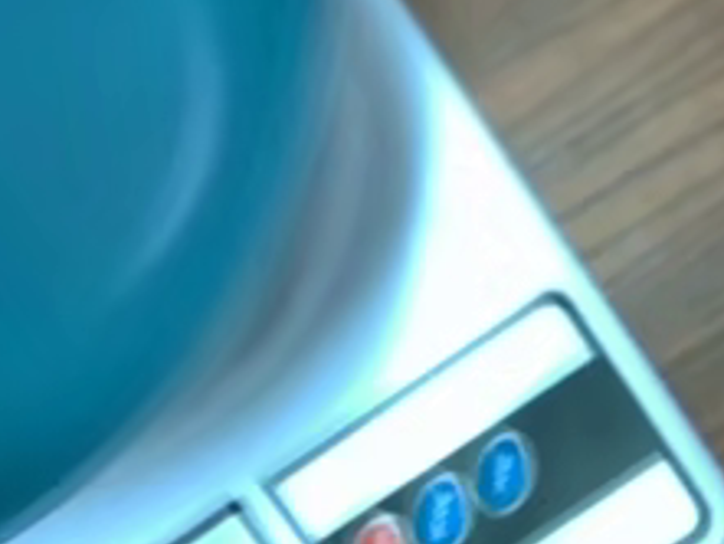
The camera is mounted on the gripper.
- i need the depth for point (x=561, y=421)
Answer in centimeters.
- 20.0 centimeters or so.
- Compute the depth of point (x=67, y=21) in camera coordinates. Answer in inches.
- It's about 8.2 inches away.
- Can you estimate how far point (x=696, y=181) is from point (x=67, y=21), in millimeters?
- Roughly 128 millimeters.
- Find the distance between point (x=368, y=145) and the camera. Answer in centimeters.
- 20.9 centimeters or so.
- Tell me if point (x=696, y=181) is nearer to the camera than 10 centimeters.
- No.
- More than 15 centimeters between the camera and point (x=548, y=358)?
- Yes.
